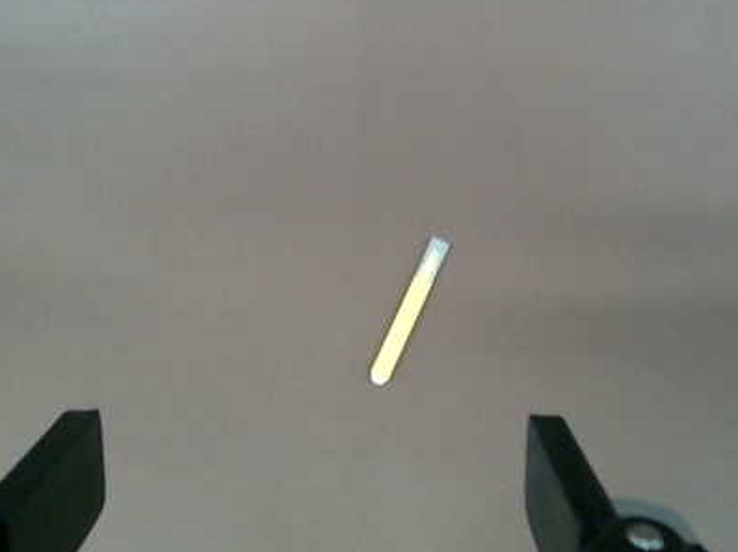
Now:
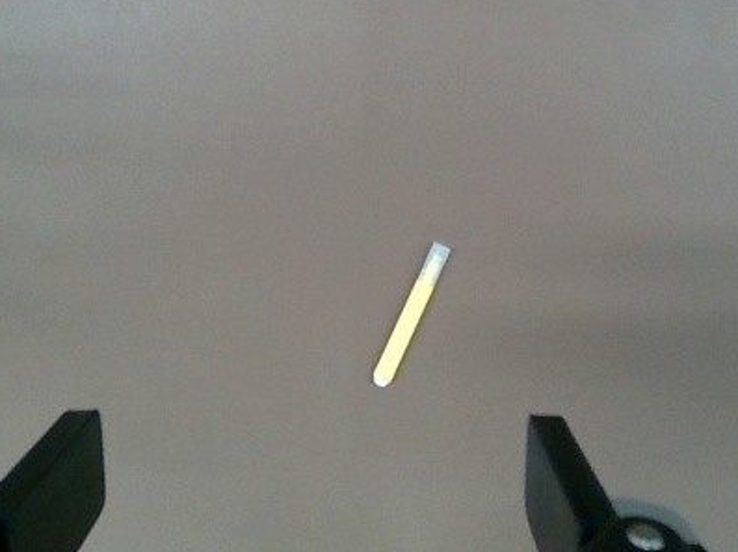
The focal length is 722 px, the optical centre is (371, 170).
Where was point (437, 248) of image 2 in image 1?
[436, 243]
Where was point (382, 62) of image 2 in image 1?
[378, 52]
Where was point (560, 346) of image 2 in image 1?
[561, 343]
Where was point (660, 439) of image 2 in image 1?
[664, 436]
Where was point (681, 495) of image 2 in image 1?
[684, 492]
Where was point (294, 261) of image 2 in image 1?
[289, 257]
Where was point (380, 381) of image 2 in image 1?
[377, 379]
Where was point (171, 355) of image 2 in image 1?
[164, 354]
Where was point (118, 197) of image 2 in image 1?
[106, 193]
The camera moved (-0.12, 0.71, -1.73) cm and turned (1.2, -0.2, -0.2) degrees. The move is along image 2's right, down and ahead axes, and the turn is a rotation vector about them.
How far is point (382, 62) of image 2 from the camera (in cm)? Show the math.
Match in image 1: (378, 52)
Lens distortion: small
Corrected for the turn = (378, 52) rotated by (-1.2, 0.2, 0.2) degrees = (381, 67)
Disparity in y = 67 − 62 = 5 px, too small to triangulate
Depth ≈ 57.0 cm
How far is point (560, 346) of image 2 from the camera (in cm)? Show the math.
Match in image 1: (561, 343)
Lens distortion: small
Corrected for the turn = (561, 343) rotated by (-1.2, 0.2, 0.2) degrees = (564, 360)
Disparity in y = 360 − 346 = 14 px
Pixels from centre = 360 − 170 = 190 px
Depth = (focal length × move down − pixels from centre × move ahead) / disparity = (722 × 0.71 − 190 × (-1.73)) / 14 = (512.62 − (-328.7)) / 14 = 841.32 / 14 = 60.1 cm
